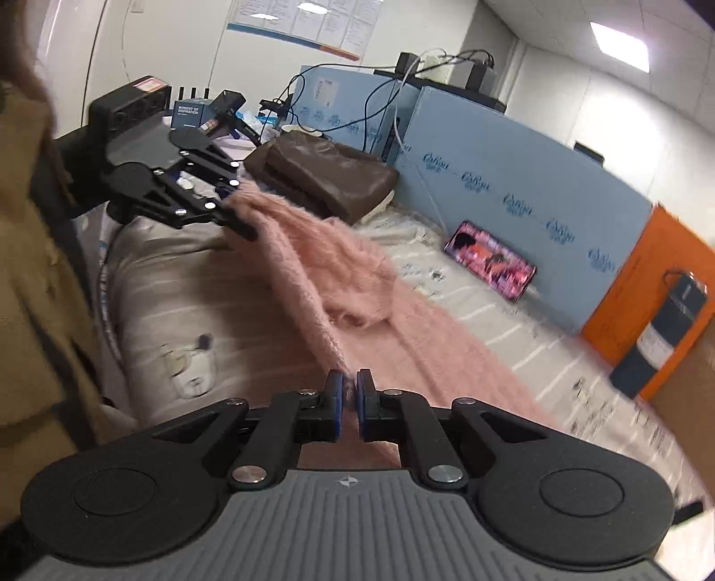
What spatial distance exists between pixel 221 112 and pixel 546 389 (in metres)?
0.886

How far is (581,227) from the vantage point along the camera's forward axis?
42.2cm

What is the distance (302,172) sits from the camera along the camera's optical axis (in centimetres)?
49.8

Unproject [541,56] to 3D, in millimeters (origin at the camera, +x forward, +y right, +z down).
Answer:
(2851, 2459, -3049)

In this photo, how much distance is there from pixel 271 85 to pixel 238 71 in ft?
0.938

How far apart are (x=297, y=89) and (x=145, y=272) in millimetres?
854

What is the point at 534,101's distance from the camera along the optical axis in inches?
123.70

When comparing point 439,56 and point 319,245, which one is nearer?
point 319,245

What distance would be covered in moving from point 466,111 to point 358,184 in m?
0.242

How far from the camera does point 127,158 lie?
9.33 inches

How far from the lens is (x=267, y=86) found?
2019 millimetres

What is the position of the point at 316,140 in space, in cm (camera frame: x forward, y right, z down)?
(61.1, -6.3, -31.2)

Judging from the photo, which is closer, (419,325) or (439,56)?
(419,325)

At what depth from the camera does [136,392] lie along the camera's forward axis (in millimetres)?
201

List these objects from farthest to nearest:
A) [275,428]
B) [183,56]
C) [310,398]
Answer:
1. [183,56]
2. [310,398]
3. [275,428]

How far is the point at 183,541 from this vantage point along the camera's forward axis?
0.036 m

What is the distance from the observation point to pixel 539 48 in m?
2.790

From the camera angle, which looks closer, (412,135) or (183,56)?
(412,135)

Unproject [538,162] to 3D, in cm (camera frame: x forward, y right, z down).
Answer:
(44.3, 30.7, -21.7)

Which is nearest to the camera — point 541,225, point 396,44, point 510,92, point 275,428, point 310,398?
point 275,428

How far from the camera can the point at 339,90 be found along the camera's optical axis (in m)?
0.740

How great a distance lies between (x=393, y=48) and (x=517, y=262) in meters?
2.797

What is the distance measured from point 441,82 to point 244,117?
64.0cm
